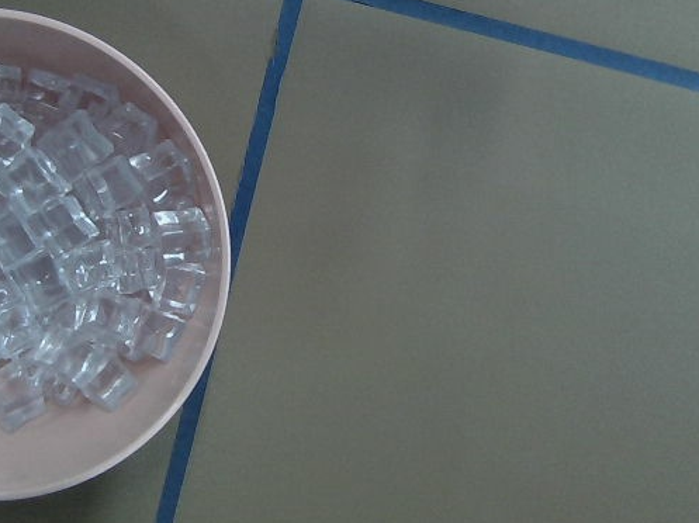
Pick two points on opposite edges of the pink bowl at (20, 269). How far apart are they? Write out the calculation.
Real span: about 20.1 cm
Edges: (20, 13), (20, 496)
Span in the image = 496 - 13 = 483 px
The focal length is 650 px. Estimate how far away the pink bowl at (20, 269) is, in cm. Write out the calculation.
Distance = focal length * real span / span in the image = 650 * 20.1 / 483 = 27.0 cm
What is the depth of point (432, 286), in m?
0.368
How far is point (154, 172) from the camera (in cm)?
30.8
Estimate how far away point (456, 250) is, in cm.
36.7
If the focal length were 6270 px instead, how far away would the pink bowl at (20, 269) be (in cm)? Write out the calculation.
Distance = focal length * real span / span in the image = 6270 * 20.1 / 483 = 260.9 cm
